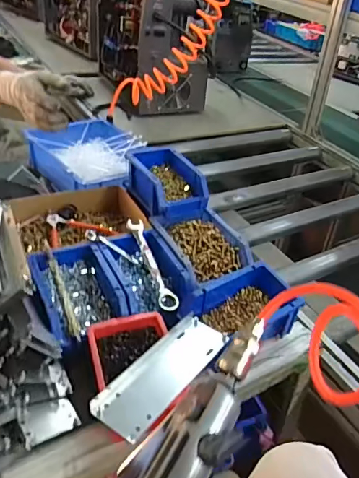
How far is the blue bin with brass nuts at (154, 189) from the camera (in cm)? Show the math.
Edge pixels: (128, 187), (207, 187)
Physical span ≈ 15.1 cm
Span in the image = 207 - 128 = 79 px
Focal length ≈ 430 px
Distance from the camera = focal length · physical span / span in the image = 430 · 15.1 / 79 = 82.2 cm
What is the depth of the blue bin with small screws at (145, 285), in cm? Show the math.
Edge pixels: (120, 236), (173, 325)
Physical span ≈ 16.1 cm
Span in the image = √((173 - 120)² + (325 - 236)²) = 104 px
Distance from the camera = focal length · physical span / span in the image = 430 · 16.1 / 104 = 66.6 cm
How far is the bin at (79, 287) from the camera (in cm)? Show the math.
Edge pixels: (28, 256), (79, 341)
Physical span ≈ 14.4 cm
Span in the image = √((79 - 28)² + (341 - 256)²) = 99 px
Distance from the camera = focal length · physical span / span in the image = 430 · 14.4 / 99 = 62.5 cm
